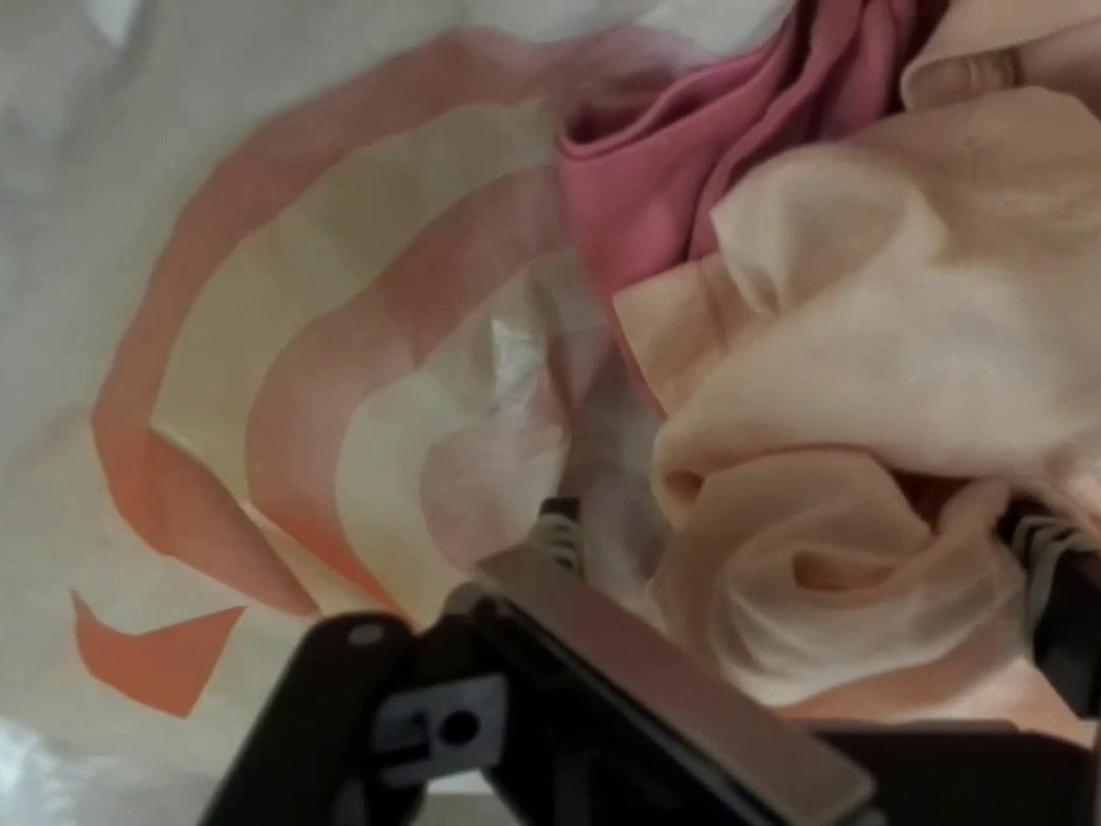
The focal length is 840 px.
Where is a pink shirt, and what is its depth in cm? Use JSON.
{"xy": [685, 173], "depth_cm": 16.2}
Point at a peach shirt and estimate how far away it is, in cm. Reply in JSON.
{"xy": [927, 310], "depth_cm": 12.9}
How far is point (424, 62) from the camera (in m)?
0.14
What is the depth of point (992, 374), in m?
0.14
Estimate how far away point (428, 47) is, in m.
0.14
